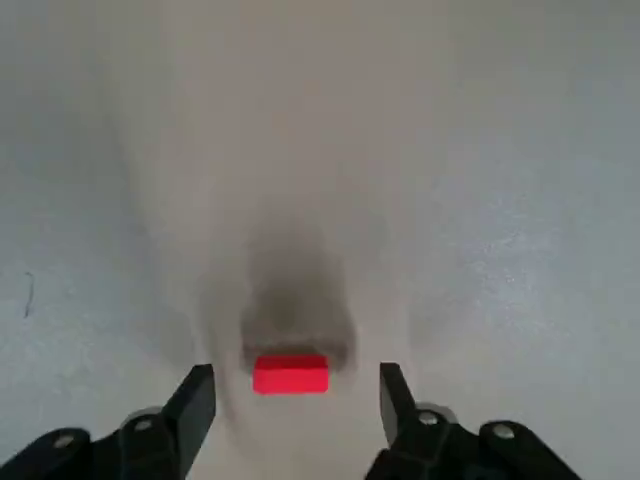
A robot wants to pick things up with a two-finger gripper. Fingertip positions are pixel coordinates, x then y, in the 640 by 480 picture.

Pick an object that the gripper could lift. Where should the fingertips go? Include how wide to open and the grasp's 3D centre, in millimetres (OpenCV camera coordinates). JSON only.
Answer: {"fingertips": [[289, 332], [291, 404]], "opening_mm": 34, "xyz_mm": [-14, 57, 172]}

